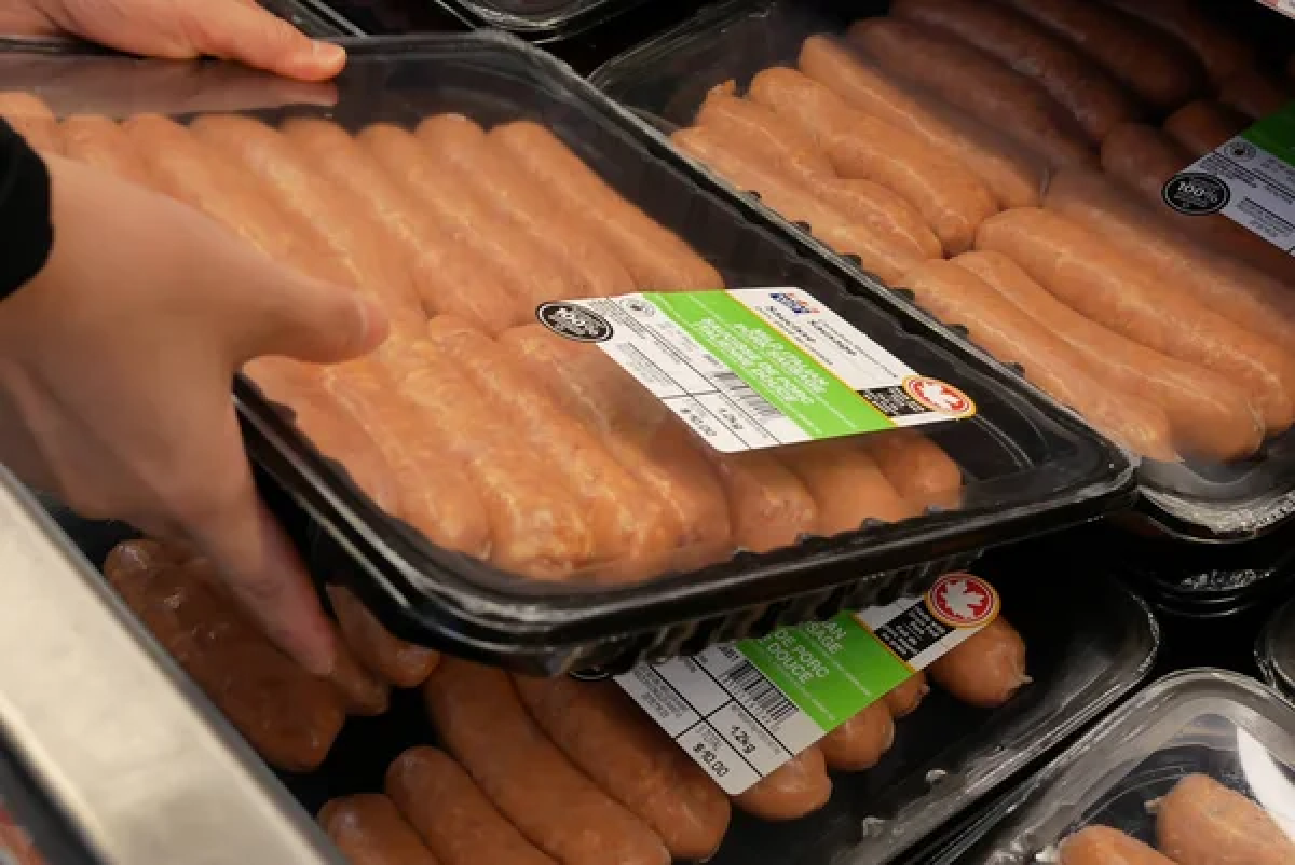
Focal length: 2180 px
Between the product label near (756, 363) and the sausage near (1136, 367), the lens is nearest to the product label.
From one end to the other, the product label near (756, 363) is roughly 5.4 inches.
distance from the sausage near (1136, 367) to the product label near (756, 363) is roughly 7.1 inches
